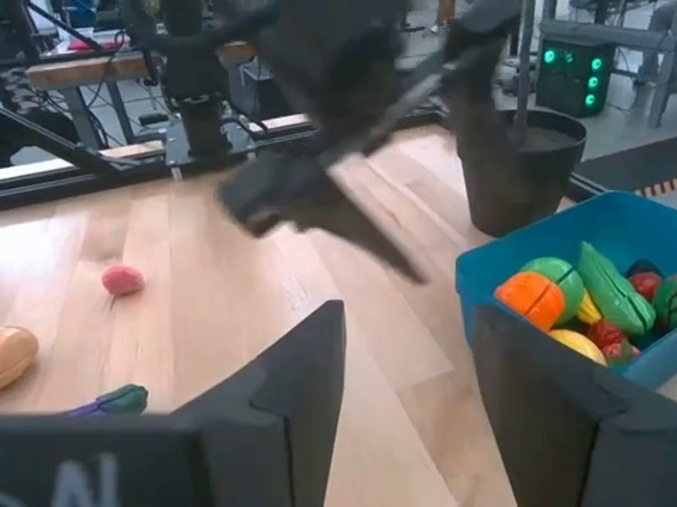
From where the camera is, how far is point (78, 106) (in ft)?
5.769

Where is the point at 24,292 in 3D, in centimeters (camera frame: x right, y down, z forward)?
(-30.2, 3.7, 45.9)

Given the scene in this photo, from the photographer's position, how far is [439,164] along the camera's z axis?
24.11 inches

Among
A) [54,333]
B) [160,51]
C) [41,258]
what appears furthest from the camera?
[160,51]

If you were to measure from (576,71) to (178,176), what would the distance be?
3486 mm

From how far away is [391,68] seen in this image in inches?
9.46

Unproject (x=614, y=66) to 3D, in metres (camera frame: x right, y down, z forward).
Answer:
(2.099, -1.423, 3.310)

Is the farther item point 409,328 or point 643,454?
point 409,328

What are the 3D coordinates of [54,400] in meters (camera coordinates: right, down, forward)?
(-0.201, 0.105, 0.337)

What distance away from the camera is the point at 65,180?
0.643 m

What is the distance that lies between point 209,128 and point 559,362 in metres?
0.652

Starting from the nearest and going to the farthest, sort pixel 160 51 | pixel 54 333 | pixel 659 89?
pixel 54 333 < pixel 160 51 < pixel 659 89

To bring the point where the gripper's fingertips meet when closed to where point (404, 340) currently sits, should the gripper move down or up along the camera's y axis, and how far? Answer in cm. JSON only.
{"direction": "down", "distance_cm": 4.8}

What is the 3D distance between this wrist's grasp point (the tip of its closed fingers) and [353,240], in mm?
139

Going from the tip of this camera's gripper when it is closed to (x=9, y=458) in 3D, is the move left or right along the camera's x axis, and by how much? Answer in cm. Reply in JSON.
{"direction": "left", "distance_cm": 4.3}

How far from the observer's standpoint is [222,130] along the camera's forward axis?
0.675 meters

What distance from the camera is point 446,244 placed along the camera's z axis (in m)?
0.447

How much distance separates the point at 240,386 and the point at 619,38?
156.58 inches

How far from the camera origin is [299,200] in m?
0.227

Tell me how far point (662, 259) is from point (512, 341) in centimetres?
35.5

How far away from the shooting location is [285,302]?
40.0 centimetres

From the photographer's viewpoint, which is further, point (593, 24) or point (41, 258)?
point (593, 24)

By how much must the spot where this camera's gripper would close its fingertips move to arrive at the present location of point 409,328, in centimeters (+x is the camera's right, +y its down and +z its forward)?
(3.8, 4.1, 24.9)

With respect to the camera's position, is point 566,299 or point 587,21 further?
point 587,21

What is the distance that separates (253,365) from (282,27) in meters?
0.218

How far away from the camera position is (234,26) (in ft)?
0.884

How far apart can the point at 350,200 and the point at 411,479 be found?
0.160m
